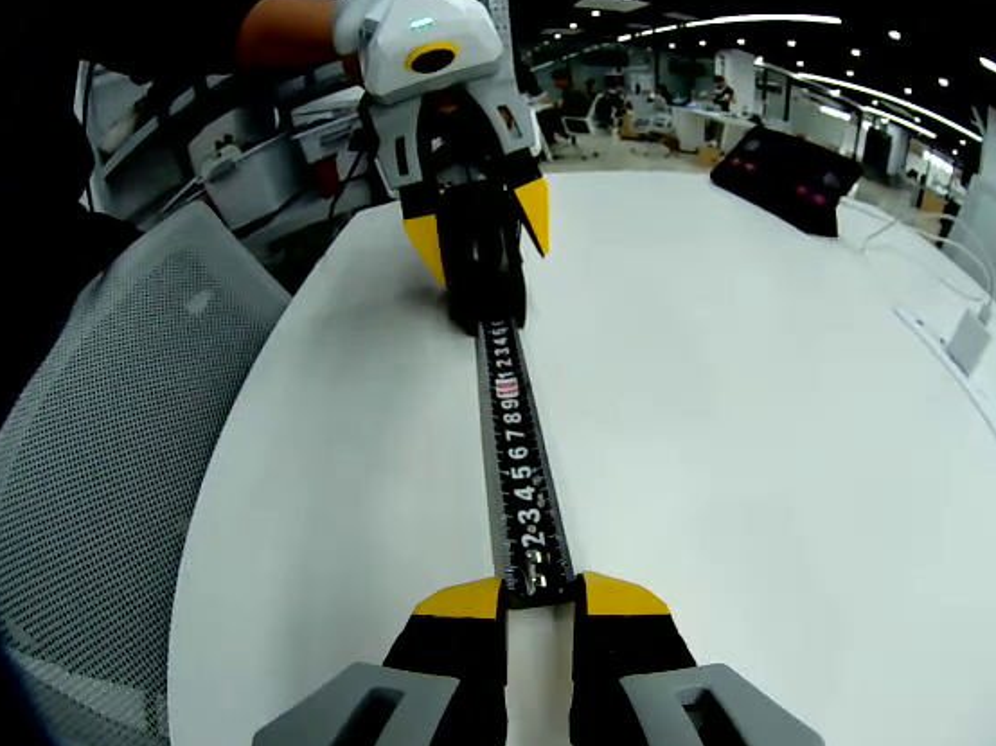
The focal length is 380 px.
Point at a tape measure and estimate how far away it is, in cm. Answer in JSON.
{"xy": [531, 552], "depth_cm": 12.3}
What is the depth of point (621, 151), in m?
3.341
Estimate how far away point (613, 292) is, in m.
0.256
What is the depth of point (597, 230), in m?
0.335
